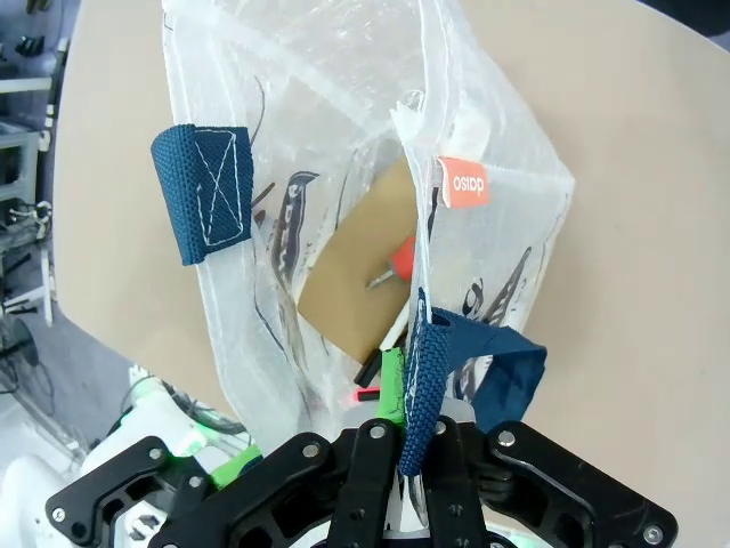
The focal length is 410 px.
Looking at this photo, what's the depth of the spot at column 706, row 155? Tell me briefly. About 28.0 centimeters from the camera.
Is it the spot at column 107, row 134 or the spot at column 111, row 341 that's farther from the camera? Tell me briefly. That's the spot at column 111, row 341.
Estimate the camera's range to the spot at column 112, row 77. Tell me briefly. Close to 41.8 centimeters.
I need to know which is nearer the camera, the spot at column 111, row 491 or the spot at column 66, row 230. Tell me briefly. Pretty sure it's the spot at column 111, row 491.
I'd like the distance from the camera to the spot at column 418, row 442. Tell me briefly. The spot at column 418, row 442 sits about 9.9 centimeters away.
how far away is the spot at column 706, row 155 from the spot at column 112, row 77
Tell me briefly. About 67.6 centimeters.
